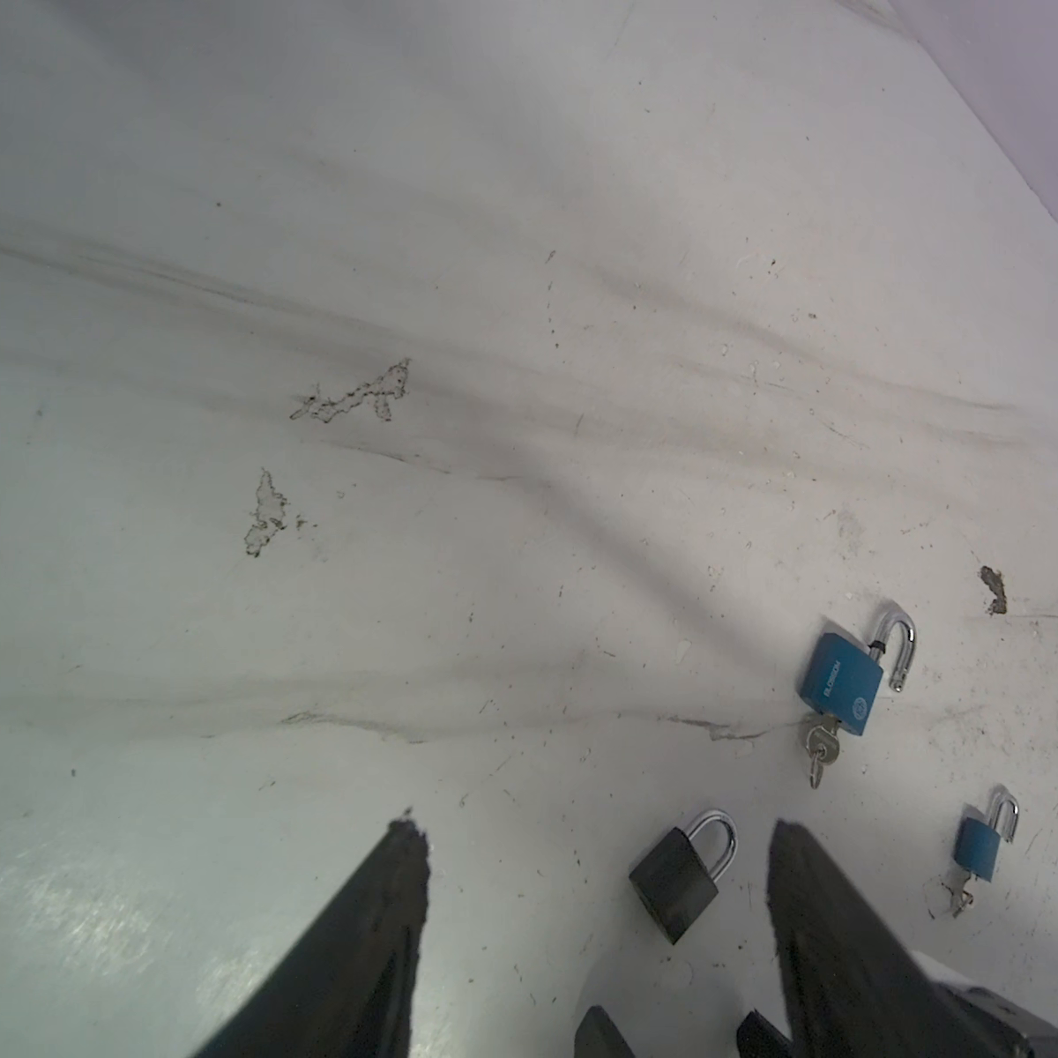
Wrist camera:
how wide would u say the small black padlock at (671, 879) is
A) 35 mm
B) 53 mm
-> A
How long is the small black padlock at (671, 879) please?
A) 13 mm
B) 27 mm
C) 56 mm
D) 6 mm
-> C
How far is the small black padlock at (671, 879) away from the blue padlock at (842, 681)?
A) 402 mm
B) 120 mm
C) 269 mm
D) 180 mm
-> B
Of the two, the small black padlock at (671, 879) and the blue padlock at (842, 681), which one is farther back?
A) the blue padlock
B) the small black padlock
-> A
